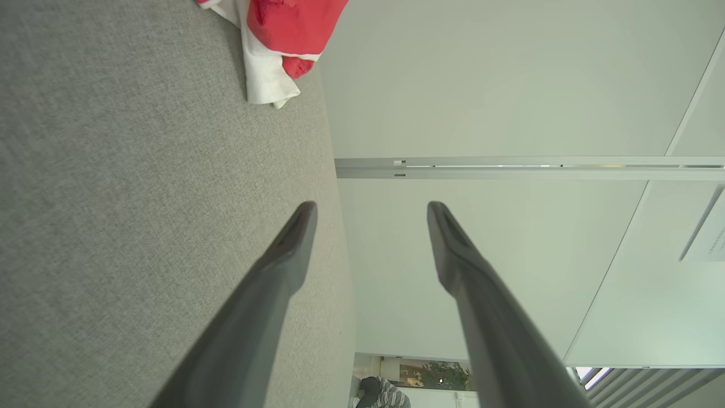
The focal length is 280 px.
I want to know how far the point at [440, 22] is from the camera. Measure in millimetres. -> Along the camera's viewing axis, the point at [440, 22] is 636mm out.
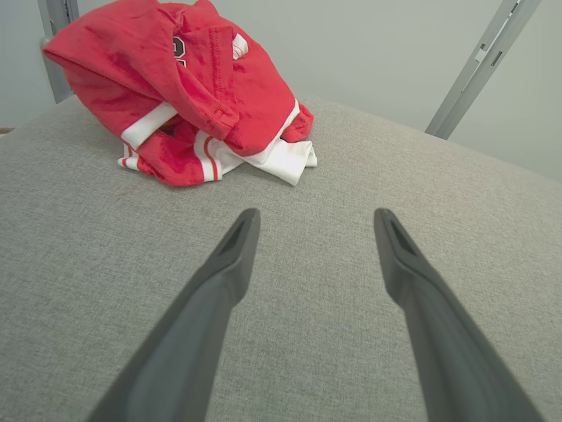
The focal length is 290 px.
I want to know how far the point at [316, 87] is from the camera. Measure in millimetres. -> Along the camera's viewing axis, the point at [316, 87] is 748mm out.
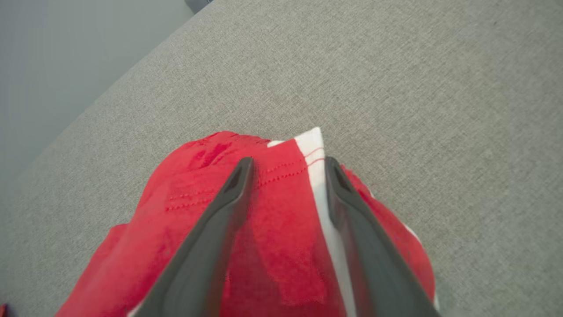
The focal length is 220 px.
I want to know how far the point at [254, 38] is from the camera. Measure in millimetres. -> Along the camera's viewing axis, the point at [254, 38] is 193mm out.
